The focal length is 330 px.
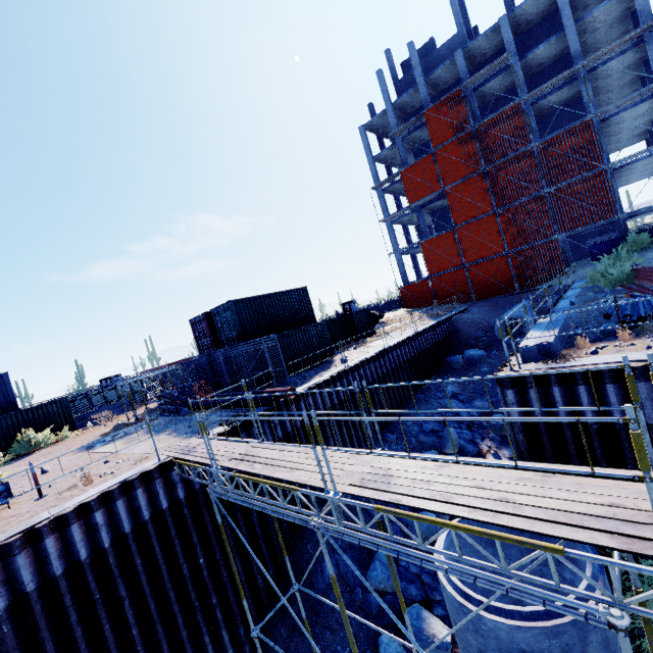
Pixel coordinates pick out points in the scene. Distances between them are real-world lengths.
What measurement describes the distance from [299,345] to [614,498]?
16.6 metres

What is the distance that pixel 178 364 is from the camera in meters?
20.2

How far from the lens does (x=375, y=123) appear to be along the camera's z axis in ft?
130

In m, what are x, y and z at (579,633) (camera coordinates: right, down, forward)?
(4.54, 5.51, 5.87)

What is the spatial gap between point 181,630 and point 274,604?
11.0 ft

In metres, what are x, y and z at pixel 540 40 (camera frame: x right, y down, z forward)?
(19.98, -26.75, 30.52)

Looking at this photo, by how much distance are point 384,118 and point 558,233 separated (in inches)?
931

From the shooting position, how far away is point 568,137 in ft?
91.1

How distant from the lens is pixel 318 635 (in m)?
10.5

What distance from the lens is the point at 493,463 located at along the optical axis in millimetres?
3479

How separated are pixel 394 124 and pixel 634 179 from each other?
2567cm

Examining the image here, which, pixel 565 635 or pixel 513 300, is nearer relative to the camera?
pixel 565 635

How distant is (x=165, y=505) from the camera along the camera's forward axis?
9.56 m

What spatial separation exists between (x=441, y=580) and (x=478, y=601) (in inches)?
38.0

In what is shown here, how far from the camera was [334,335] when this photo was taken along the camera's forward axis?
81.3ft

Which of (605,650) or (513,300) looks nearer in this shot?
(605,650)

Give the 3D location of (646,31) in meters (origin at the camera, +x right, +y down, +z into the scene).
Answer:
(22.76, -21.02, 23.23)

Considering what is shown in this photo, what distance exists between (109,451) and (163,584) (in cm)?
634

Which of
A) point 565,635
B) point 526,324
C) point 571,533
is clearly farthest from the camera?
point 526,324

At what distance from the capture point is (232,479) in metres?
11.3

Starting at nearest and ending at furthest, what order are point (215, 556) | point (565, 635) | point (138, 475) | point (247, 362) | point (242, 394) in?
point (565, 635)
point (138, 475)
point (215, 556)
point (242, 394)
point (247, 362)

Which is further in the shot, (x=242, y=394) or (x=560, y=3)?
(x=560, y=3)

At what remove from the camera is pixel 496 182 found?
31.6 meters
